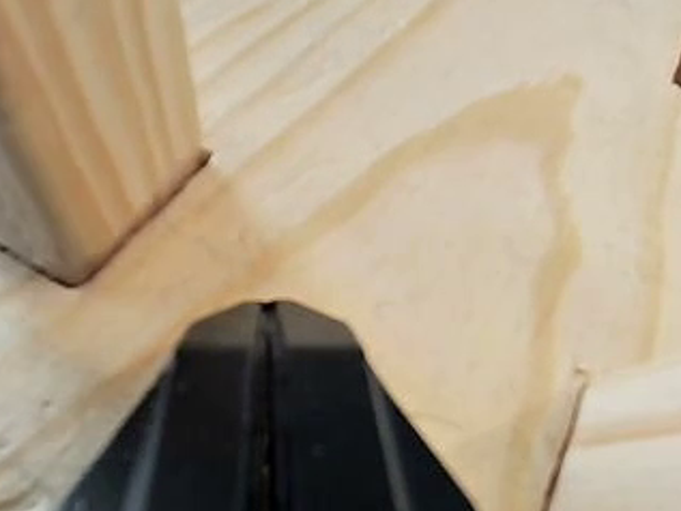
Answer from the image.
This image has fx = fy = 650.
Query: Checking: how far is the point at [587, 340] from my camera right now? [meters]
Result: around 0.124 m
Query: Taking depth into account, what's the distance between the point at [480, 232] and the point at [398, 288]? [meters]
Result: around 0.023 m
Query: Which object lies further away from the lens, the point at [600, 297] or the point at [673, 477]?
Result: the point at [600, 297]
Query: Straight-line distance, the point at [456, 340] to the point at [600, 297]? [meters]
Result: around 0.033 m
